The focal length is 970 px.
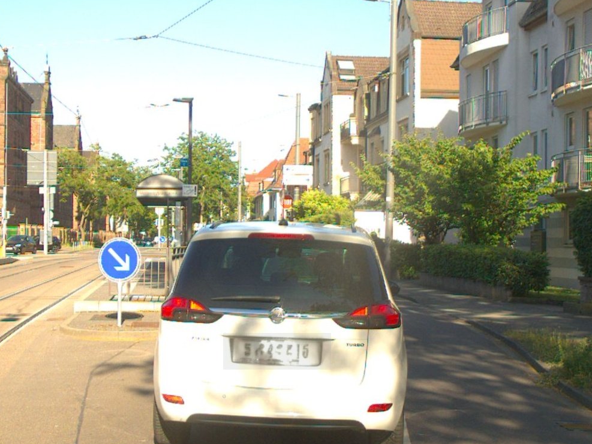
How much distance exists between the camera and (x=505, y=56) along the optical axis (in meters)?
36.3

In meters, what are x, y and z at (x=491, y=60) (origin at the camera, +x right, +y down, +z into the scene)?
(7.49, -5.90, 37.84)

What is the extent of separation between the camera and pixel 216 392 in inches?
249

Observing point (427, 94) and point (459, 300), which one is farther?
point (427, 94)

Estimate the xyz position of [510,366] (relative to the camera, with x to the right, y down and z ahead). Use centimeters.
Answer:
(273, 176, 1253)

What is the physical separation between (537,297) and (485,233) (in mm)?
5927

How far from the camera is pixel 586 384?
10.5 meters

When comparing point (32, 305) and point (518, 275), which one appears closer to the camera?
point (32, 305)

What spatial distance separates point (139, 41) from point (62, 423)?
14.4 meters

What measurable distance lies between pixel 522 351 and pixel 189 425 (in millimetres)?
8620

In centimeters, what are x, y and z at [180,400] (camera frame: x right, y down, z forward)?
(-77, 113, 638)

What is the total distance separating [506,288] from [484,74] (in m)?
16.8

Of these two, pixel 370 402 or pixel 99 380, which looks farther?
pixel 99 380

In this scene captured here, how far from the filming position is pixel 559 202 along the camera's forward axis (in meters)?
28.5

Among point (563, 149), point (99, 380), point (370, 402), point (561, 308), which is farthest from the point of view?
point (563, 149)

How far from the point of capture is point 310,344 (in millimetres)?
6507

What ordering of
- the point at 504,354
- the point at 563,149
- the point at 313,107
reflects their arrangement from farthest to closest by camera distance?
the point at 313,107 > the point at 563,149 > the point at 504,354

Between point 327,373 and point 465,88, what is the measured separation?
35915 mm

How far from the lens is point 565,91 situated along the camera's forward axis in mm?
28991

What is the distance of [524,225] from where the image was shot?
96.3 feet

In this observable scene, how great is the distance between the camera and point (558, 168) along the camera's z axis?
2936cm

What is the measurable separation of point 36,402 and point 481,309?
1439 centimetres

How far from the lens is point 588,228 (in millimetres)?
19142
